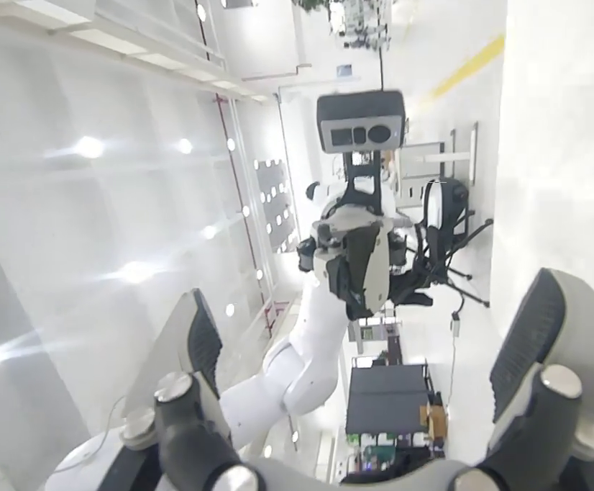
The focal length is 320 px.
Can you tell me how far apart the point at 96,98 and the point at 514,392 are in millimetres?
6014

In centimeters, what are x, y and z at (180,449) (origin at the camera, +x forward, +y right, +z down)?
(7.1, -2.3, 4.3)

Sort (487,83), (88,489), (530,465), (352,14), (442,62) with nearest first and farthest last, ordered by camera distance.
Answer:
1. (530,465)
2. (88,489)
3. (487,83)
4. (442,62)
5. (352,14)

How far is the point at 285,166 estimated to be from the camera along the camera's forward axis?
7.20 m

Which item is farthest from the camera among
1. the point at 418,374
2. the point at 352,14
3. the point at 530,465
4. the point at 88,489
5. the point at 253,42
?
the point at 253,42

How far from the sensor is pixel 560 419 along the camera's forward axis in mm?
55

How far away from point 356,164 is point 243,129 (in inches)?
293.85

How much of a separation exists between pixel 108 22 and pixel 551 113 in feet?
19.64

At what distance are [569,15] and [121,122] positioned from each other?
5.92 metres

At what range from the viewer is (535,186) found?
31.9cm

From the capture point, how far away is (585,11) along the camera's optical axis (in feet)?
0.79

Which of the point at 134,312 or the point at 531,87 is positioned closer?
the point at 531,87

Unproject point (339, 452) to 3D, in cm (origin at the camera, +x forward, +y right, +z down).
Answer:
(530.9, 77.6, 364.1)

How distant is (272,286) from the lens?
7.60 m

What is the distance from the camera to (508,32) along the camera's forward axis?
0.39 meters

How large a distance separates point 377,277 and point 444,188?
2670mm

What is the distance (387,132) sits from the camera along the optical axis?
23.8 cm

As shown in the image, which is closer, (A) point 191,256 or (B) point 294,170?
(A) point 191,256

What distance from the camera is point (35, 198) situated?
4.34 m

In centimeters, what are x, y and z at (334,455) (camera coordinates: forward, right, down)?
(530.8, 67.4, 367.9)

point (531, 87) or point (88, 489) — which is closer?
point (531, 87)

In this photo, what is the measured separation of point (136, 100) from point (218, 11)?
8.079 ft

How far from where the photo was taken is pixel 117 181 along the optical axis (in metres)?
5.13
